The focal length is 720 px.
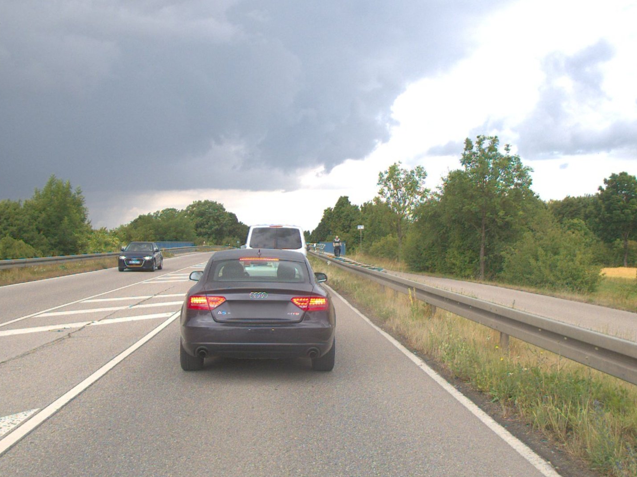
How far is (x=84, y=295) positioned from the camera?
1957 centimetres

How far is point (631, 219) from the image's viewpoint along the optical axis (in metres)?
71.1

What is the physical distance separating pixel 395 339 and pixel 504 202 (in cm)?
2206

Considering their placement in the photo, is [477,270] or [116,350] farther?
[477,270]

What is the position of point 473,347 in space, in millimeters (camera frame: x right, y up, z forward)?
(1907, -1276, 8872)

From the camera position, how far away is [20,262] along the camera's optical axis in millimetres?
26500

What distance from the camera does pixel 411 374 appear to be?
27.4 feet

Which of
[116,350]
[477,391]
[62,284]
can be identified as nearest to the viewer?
[477,391]

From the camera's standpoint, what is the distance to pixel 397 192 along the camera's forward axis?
45527 millimetres

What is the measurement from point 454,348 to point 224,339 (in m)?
3.12

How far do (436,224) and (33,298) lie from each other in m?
22.1

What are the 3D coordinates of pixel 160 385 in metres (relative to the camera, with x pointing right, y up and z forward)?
(-1.67, -1.49, 7.56)

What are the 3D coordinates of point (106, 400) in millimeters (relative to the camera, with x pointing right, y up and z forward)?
(-2003, -1458, 6713)

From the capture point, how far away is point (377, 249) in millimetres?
56021

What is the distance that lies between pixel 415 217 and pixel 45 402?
3053 cm

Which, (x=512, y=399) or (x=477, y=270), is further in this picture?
(x=477, y=270)

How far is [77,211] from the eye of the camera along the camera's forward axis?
4461 centimetres

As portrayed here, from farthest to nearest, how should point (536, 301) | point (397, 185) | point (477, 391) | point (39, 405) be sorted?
point (397, 185), point (536, 301), point (477, 391), point (39, 405)

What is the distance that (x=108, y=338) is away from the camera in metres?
11.1

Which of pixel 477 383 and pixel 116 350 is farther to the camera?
pixel 116 350

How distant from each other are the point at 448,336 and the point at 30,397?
5266 mm

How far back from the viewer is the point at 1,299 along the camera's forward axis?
18083 millimetres

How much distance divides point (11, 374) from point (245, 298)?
2.88m
